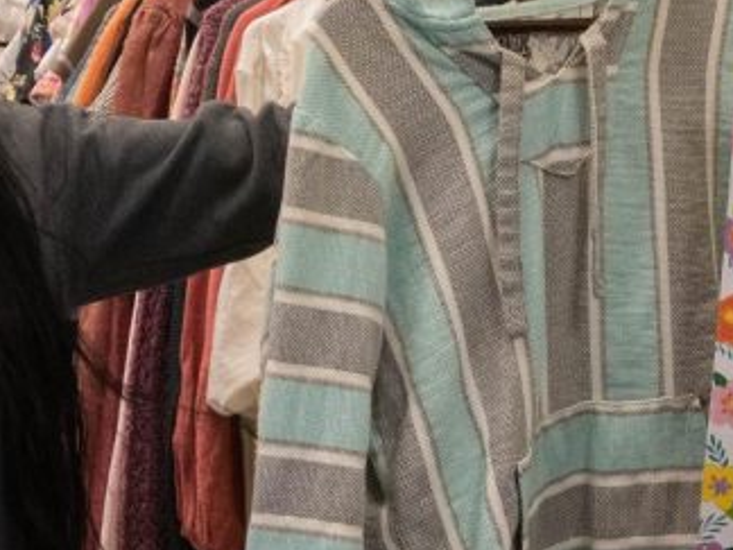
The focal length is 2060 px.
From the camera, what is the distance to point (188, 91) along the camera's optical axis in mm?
2057

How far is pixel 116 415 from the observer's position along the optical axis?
2.19 m

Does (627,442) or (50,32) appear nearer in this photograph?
(627,442)

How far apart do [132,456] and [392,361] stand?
1.95 feet

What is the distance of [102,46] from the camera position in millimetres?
2202

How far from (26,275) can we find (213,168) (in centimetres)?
19

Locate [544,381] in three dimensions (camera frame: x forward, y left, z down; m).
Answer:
(1.63, -0.14, 0.08)

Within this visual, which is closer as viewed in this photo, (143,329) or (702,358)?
(702,358)

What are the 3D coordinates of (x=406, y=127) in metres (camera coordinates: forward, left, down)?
(1.59, -0.03, -0.11)

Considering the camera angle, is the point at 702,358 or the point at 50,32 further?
the point at 50,32

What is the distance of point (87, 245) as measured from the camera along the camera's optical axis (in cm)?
177

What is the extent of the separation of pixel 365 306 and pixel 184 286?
1.81 feet

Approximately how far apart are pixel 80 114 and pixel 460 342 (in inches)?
17.2

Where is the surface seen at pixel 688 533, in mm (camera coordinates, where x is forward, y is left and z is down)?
(1671, -260, 208)

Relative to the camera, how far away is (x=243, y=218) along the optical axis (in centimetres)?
176

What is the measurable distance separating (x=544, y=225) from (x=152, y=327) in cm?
60

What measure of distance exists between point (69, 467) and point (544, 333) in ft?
1.37

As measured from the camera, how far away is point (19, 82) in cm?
249

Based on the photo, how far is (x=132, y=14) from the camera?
7.23 feet

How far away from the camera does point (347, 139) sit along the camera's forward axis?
5.16 feet

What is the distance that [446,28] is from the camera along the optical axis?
5.25ft
